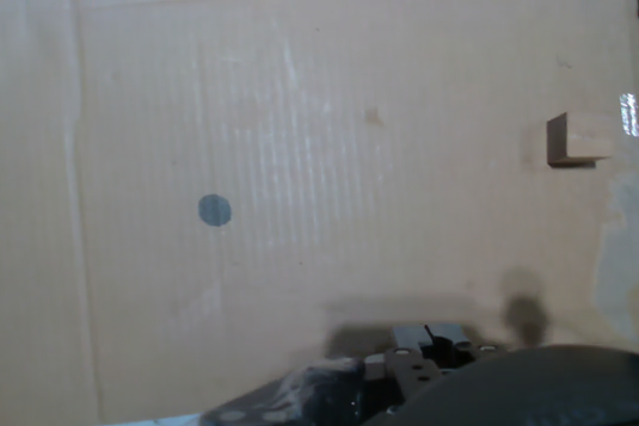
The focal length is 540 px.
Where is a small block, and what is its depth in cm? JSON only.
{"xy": [581, 131], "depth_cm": 34.3}
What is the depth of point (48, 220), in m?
0.355
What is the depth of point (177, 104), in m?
0.362
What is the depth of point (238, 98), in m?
0.364
